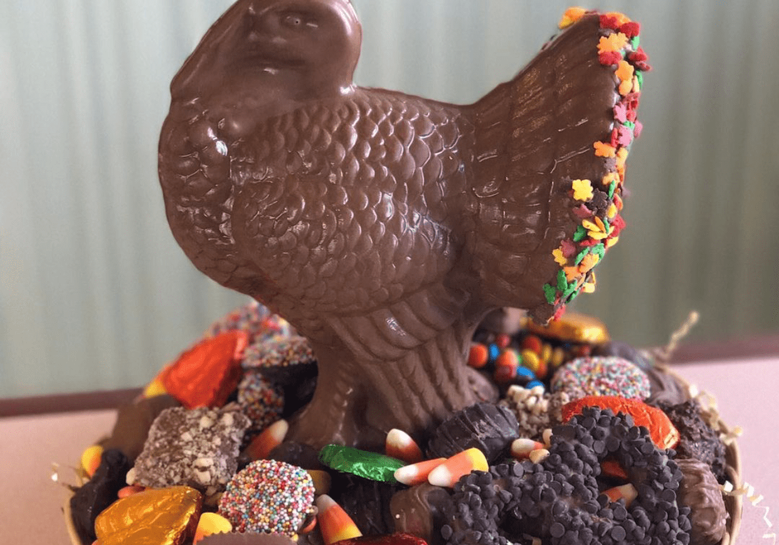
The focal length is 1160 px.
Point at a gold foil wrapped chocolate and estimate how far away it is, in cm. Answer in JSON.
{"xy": [572, 329], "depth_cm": 52.0}
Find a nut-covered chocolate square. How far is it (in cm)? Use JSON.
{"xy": [190, 449], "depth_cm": 41.8}
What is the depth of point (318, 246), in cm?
38.4
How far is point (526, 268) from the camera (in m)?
0.394
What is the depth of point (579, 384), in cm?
46.6
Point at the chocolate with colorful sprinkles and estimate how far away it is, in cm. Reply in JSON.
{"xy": [268, 498], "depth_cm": 38.5}
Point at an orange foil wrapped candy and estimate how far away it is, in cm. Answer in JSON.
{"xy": [633, 409], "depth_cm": 42.2}
